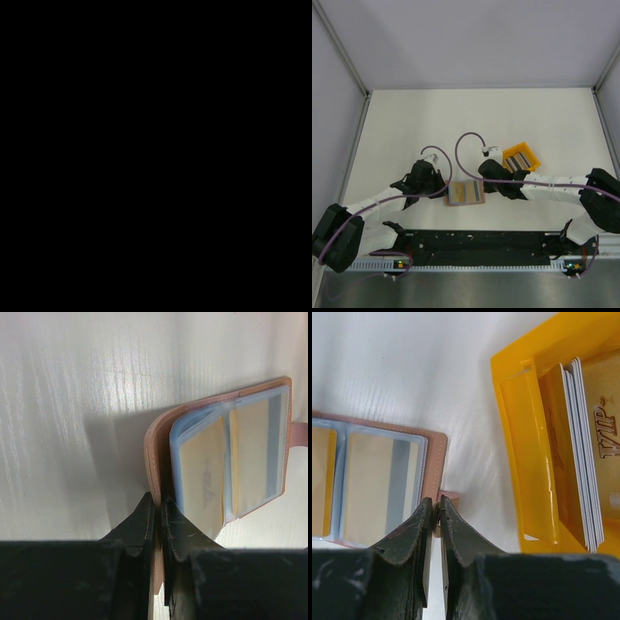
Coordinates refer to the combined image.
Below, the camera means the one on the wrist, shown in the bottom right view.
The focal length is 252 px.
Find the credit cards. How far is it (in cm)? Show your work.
Location: (583, 452)
Edge pixels: (558, 365), (584, 548)
Size in the image = sqrt((584 - 558)^2 + (548 - 365)^2) = 185 px
True size: about 8.5 cm
Distance = focal length * true size / size in the image = 252 * 8.5 / 185 = 11.6 cm
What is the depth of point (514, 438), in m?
0.139
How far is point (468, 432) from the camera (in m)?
0.175
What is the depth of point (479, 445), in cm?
17.5
